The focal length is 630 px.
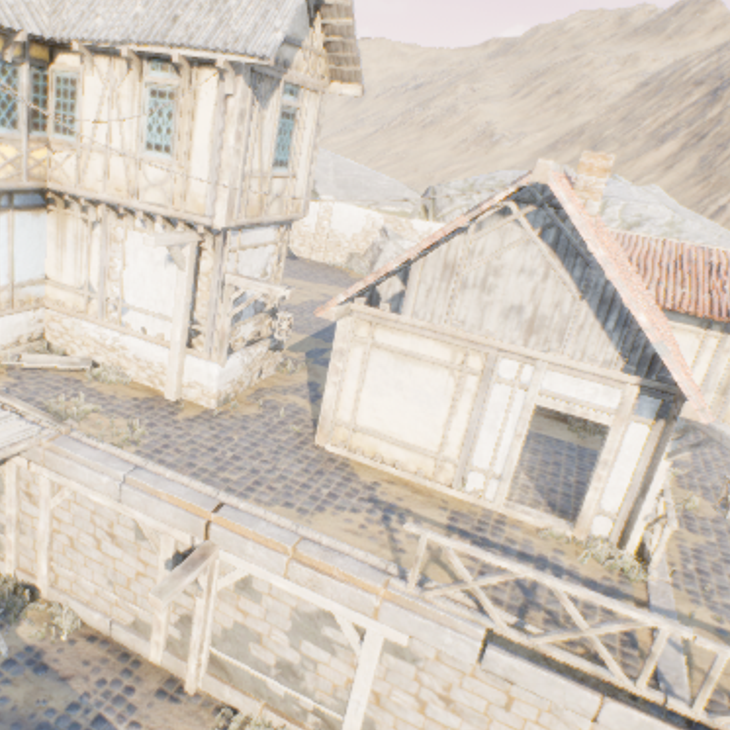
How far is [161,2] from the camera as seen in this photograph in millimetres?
11380

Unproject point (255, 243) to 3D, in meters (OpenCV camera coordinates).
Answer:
(-2.50, -2.71, 13.69)

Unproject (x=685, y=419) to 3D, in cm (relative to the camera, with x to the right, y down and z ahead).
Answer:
(473, 81, 1029)

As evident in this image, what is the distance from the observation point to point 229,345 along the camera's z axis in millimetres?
13964

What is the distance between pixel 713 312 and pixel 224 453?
44.2 feet

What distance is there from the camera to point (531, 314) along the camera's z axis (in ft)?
35.6

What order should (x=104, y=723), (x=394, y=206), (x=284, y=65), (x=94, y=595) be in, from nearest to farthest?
(x=104, y=723)
(x=94, y=595)
(x=284, y=65)
(x=394, y=206)

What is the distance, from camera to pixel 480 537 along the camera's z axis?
11066 millimetres

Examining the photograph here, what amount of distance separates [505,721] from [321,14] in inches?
531

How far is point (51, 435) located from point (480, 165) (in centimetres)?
7797

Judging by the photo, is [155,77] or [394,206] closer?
[155,77]

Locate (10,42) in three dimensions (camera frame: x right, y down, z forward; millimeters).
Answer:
(-6691, -6109, 10874)

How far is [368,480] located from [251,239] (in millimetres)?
5770

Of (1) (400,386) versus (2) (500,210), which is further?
(1) (400,386)

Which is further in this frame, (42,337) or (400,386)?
(42,337)

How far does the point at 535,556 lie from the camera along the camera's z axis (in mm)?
10889

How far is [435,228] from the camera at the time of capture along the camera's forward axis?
98.3ft

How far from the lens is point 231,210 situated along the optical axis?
1201 centimetres

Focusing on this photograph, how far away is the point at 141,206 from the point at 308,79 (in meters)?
4.71

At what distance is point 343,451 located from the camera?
1269 cm

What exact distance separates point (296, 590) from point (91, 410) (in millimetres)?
5795

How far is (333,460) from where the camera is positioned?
12.5 meters

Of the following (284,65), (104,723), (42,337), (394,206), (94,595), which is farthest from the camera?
(394,206)
